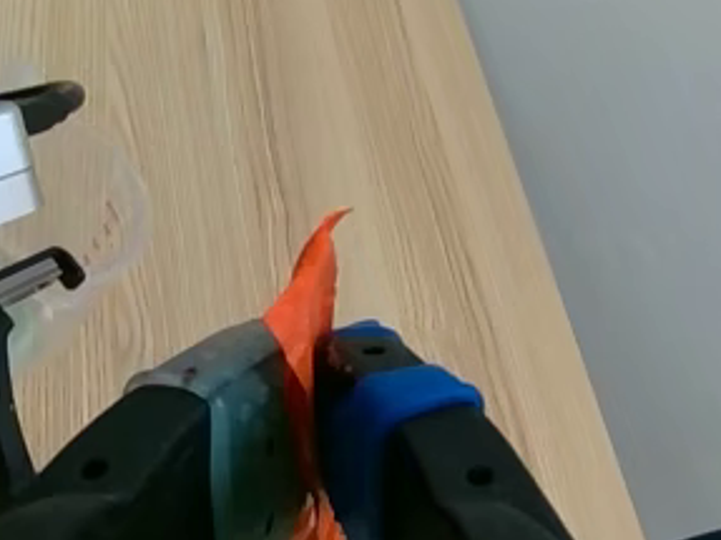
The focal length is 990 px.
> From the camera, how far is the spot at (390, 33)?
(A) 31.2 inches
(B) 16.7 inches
A
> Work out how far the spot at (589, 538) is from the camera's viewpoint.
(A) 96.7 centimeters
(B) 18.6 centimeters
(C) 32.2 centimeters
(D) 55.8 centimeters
D
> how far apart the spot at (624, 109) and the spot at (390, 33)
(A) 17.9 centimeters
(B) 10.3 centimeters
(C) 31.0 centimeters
C
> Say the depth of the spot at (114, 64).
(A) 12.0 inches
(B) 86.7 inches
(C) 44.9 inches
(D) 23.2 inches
D
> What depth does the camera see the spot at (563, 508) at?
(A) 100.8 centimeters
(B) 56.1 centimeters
B
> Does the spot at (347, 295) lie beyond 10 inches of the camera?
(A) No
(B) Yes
B
